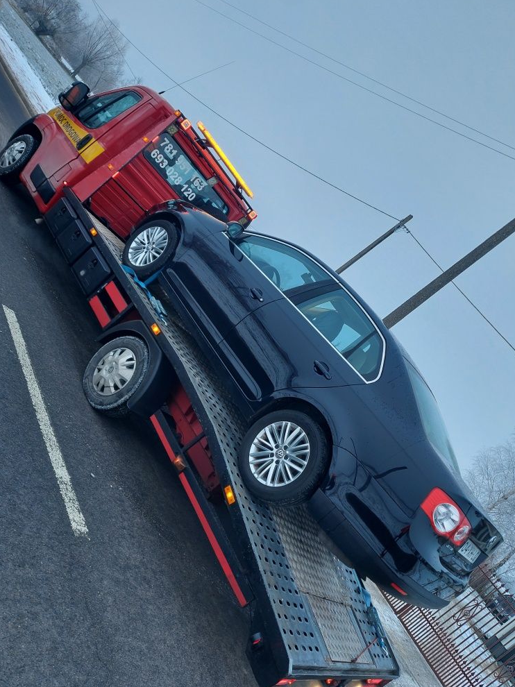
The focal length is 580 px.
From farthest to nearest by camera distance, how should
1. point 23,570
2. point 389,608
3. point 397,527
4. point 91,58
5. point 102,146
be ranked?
1. point 91,58
2. point 389,608
3. point 102,146
4. point 397,527
5. point 23,570

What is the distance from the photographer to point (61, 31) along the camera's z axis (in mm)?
39219

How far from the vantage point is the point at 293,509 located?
456 cm

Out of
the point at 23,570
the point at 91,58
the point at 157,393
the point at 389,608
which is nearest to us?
the point at 23,570

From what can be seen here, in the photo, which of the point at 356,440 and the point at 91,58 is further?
the point at 91,58

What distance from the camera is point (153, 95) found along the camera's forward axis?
7408mm

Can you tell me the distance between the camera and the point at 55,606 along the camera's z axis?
3.07 metres

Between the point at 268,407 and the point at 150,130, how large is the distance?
14.2 feet

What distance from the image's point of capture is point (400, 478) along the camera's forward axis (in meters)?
3.95

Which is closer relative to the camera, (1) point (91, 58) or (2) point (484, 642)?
(2) point (484, 642)

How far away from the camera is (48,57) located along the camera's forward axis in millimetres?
27683

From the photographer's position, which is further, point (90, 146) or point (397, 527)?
point (90, 146)

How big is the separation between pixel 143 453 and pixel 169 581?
1.28 meters

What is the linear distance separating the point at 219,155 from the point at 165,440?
4.38m

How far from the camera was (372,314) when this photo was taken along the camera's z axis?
5178 millimetres

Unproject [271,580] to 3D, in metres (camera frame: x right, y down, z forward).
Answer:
(0.09, 1.51, 3.67)

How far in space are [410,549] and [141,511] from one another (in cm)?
195

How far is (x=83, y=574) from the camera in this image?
11.1 ft

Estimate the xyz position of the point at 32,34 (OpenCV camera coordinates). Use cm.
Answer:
(-1103, -1519, 2878)

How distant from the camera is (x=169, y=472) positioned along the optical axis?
518cm

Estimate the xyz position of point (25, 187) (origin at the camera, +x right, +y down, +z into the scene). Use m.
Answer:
(-2.83, -1.90, 7.12)

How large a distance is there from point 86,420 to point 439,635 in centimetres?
597

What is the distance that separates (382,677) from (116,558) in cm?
232
